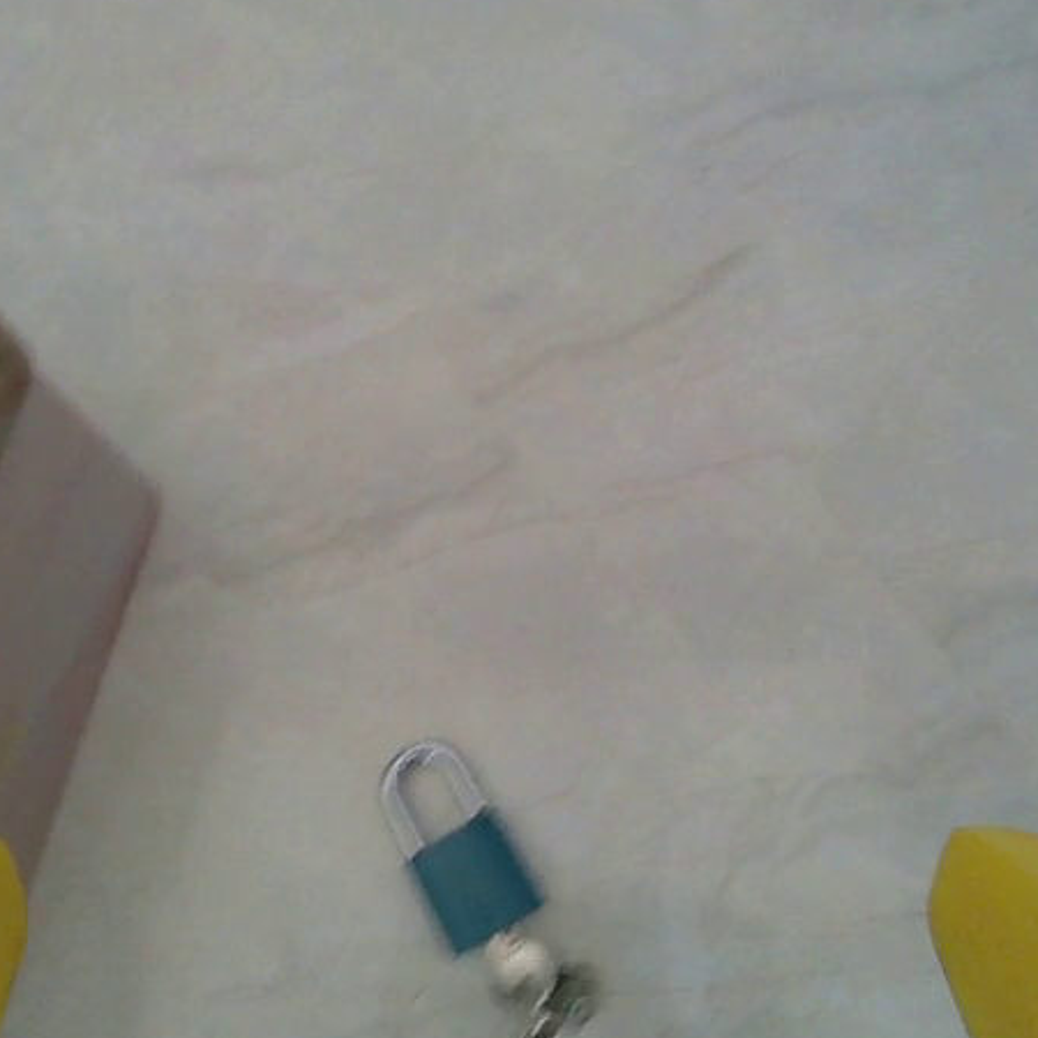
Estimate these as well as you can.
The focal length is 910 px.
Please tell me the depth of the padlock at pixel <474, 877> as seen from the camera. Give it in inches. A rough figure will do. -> 8
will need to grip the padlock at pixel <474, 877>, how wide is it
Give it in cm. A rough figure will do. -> 2
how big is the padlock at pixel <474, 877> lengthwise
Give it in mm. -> 48
